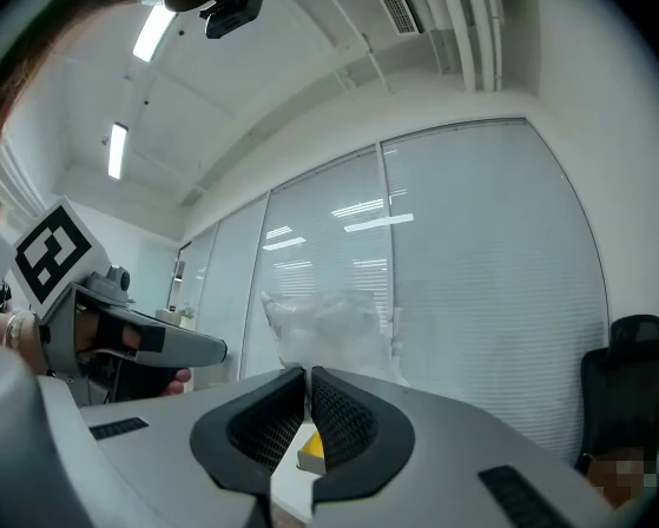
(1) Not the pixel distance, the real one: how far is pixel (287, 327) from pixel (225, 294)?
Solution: 1.7 m
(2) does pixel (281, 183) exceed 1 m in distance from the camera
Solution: Yep
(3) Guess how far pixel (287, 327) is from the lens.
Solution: 0.1 m
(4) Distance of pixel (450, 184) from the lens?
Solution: 0.8 m
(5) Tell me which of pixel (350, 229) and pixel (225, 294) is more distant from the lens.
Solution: Pixel (225, 294)
